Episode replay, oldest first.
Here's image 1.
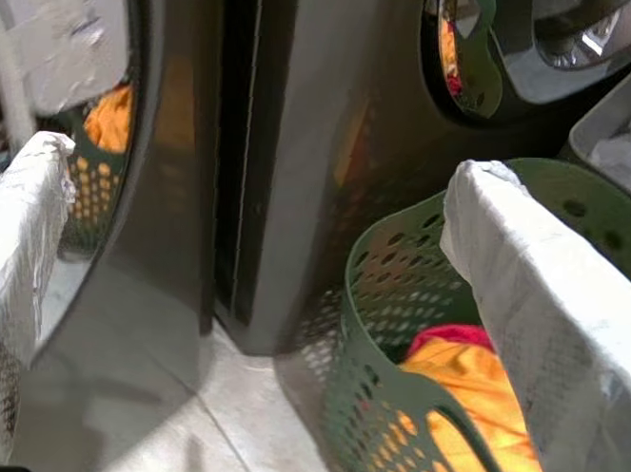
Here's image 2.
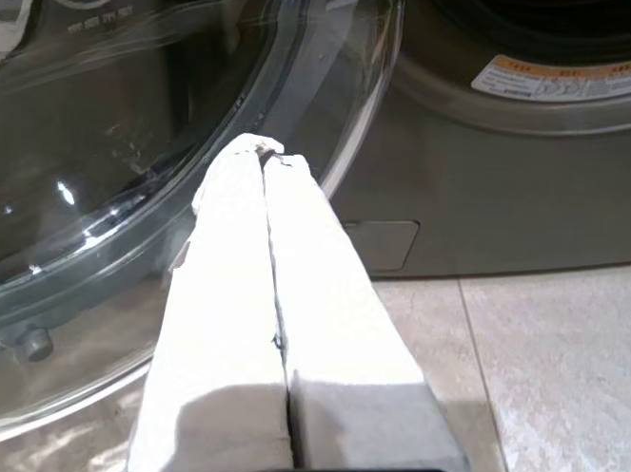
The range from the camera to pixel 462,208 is 29.0 inches.
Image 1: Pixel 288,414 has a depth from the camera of 28.9 inches.
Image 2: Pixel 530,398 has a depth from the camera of 31.7 inches.
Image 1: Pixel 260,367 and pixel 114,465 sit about 8.0 inches from each other.
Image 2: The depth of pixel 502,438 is 30.5 inches.
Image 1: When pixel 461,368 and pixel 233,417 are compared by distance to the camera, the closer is pixel 461,368.
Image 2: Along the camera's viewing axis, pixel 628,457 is 30.7 inches out.
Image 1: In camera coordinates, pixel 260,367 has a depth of 29.9 inches.
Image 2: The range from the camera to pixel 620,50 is 24.6 inches.
